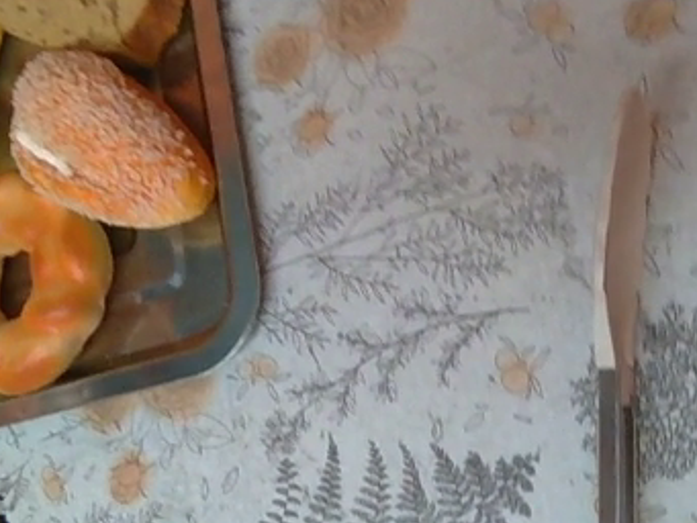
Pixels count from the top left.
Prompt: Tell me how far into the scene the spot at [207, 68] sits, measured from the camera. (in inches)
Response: ~13.9 in

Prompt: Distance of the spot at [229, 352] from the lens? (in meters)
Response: ~0.327 m

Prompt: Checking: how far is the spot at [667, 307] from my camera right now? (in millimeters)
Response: ~264 mm

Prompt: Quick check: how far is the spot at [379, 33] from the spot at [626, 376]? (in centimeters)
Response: ~17.0 cm

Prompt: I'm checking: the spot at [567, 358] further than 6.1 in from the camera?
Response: yes

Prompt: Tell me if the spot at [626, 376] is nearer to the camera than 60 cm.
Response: yes

